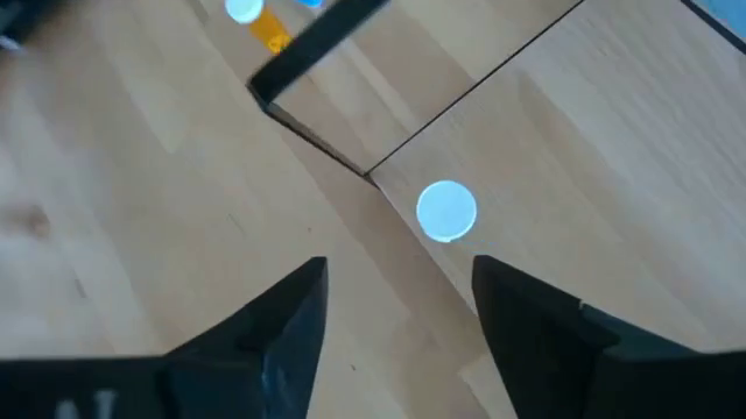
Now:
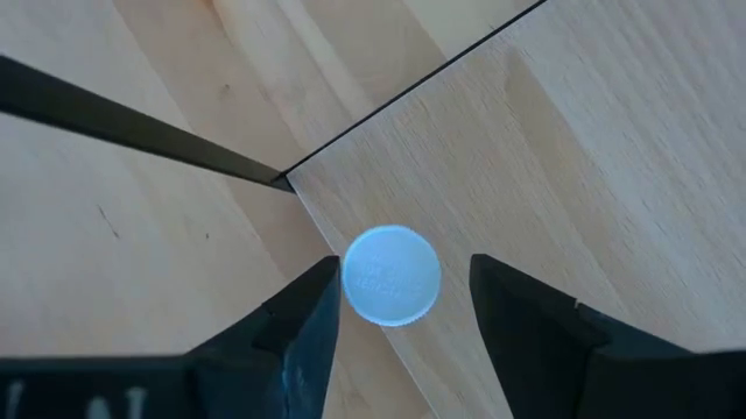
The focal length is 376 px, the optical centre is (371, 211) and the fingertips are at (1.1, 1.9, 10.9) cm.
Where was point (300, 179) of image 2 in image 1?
[379, 176]
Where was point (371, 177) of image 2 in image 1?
[428, 169]
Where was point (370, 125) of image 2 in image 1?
[422, 135]
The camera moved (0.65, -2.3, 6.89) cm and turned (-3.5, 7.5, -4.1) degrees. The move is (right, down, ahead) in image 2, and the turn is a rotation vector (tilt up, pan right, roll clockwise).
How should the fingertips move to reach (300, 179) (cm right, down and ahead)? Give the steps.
Same point in image 1: (379, 176)
Lens distortion: small
With the camera's turn undone = (379, 176) rotated by (3.5, -7.5, 4.1) degrees = (333, 151)
Shift in x = 333 - 300 = 33 px
Pixels from centre = 333 - 371 = -38 px
Depth = (focal length · move right - pixels from centre · move ahead) / shift = (376 · 0.65 - (-38) · 6.89) / 33 = (244.4 - (-261.82)) / 33 = 506.22 / 33 = 15.3 cm
Right of the camera = (x - centre x) · depth / focal length = (300 - 371) · 15.3 / 376 = -2.9 cm
Down from the camera = (y - centre y) · depth / focal length = (179 - 211) · 15.3 / 376 = -1.3 cm
Offset = (right, down, depth) - fingertips = (-2.9, -1.3, 15.3) - (1.1, 1.9, 10.9) = (-4.0, -3.2, 4.4) cm
Would closing now pinch that exact spot? no
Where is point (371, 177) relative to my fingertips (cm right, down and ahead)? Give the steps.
Same point in image 1: (428, 169)
Lens distortion: small
With the camera's turn undone = (428, 169) rotated by (3.5, -7.5, 4.1) degrees = (382, 149)
Shift in y = 149 - 177 = -28 px
Pixels from centre = 149 - 211 = -62 px
Depth = (focal length · move down - pixels from centre · move ahead) / shift = (376 · (-2.3) - (-62) · 6.89) / (-28) = (-864.8 - (-427.18)) / (-28) = -437.62 / (-28) = 15.6 cm
Right of the camera = (x - centre x) · depth / focal length = (371 - 371) · 15.6 / 376 = 0.0 cm
Down from the camera = (y - centre y) · depth / focal length = (177 - 211) · 15.6 / 376 = -1.4 cm
Offset = (right, down, depth) - fingertips = (0.0, -1.4, 15.6) - (1.1, 1.9, 10.9) = (-1.1, -3.3, 4.7) cm
Would closing now pinch that exact spot? no
